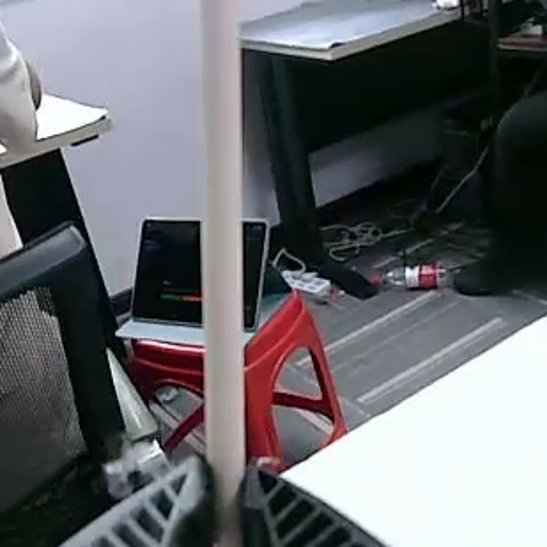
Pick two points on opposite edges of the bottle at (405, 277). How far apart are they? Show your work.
Actual span: about 18.1 cm
Opposite edges: (377, 277), (450, 277)
Span in pixels = 450 - 377 = 73 px
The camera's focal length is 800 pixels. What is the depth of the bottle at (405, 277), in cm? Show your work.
Depth = focal length * actual span / span in pixels = 800 * 18.1 / 73 = 198.4 cm
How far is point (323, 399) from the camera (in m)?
1.51
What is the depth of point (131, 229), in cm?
211.0
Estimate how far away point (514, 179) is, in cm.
180.2
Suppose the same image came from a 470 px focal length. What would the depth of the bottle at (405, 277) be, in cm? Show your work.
Depth = focal length * actual span / span in pixels = 470 * 18.1 / 73 = 116.5 cm
